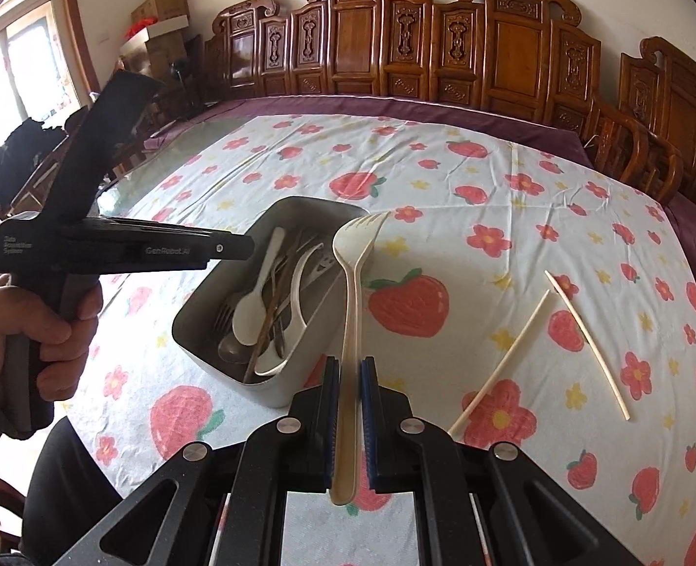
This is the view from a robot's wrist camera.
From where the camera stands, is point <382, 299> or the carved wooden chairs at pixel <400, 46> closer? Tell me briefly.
Point <382, 299> sits closer.
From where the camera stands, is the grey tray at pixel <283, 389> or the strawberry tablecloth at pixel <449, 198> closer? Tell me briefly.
The grey tray sits closer.
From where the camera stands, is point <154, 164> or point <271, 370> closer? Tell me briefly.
Point <271, 370> sits closer.
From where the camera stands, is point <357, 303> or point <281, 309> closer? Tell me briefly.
Point <357, 303> sits closer.
